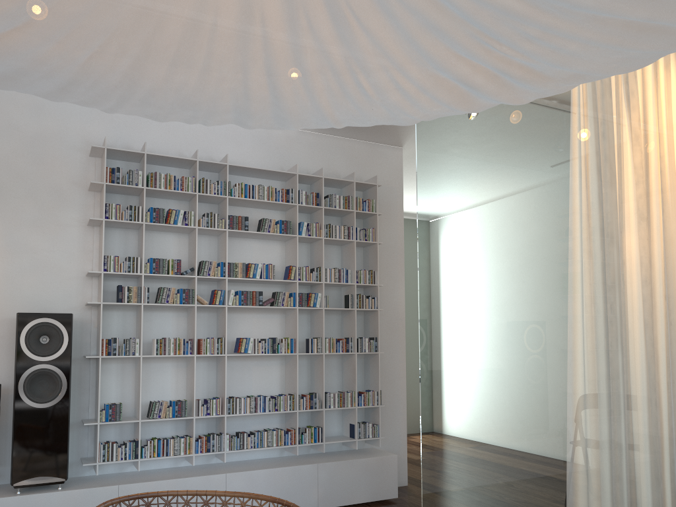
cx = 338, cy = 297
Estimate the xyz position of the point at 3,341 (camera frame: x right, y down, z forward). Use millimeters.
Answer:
(-2009, 266, 3508)

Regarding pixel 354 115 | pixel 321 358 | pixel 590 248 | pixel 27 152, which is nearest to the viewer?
pixel 354 115

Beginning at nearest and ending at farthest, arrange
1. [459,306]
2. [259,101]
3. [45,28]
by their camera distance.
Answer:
1. [45,28]
2. [259,101]
3. [459,306]

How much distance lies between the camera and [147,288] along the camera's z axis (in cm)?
370

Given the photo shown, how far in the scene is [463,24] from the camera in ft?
1.82

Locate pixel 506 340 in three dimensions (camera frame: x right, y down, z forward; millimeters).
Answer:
(515, 131, 1783)

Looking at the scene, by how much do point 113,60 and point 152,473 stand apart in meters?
3.53

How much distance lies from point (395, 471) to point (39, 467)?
234cm

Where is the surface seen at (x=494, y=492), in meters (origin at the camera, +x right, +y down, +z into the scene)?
(0.48, 0.60, 1.81)

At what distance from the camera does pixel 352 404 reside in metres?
4.31

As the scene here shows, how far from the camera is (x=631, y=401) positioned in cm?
140

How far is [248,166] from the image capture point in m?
4.05

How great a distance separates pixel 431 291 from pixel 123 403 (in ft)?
8.18

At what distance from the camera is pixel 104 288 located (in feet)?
12.4

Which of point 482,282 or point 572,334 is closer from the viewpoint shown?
point 572,334

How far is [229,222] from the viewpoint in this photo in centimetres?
399

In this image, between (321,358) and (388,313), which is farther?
(388,313)

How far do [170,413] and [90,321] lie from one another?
779 millimetres

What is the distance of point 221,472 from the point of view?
12.3ft

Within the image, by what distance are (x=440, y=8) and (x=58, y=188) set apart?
12.2 ft

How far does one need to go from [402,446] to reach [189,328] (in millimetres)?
1975

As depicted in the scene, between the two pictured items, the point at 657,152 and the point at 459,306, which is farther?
the point at 459,306

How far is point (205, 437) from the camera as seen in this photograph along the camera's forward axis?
12.5 ft
